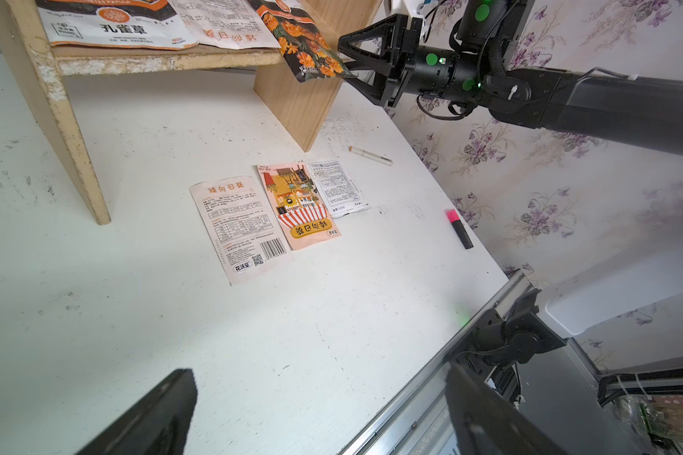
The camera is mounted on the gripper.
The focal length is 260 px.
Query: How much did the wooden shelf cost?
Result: The photo doesn't show a price, so I can't tell what the shelf cost.
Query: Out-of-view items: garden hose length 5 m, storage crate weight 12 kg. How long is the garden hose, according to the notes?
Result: The garden hose is 5 m long.
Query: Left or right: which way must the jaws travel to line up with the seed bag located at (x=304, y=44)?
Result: left
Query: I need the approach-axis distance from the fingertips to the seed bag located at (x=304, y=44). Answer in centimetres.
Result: 35.8 centimetres
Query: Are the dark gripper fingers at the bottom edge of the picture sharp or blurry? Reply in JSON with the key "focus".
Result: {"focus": "blurry"}
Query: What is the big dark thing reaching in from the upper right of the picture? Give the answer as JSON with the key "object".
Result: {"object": "robot arm with a gripper"}
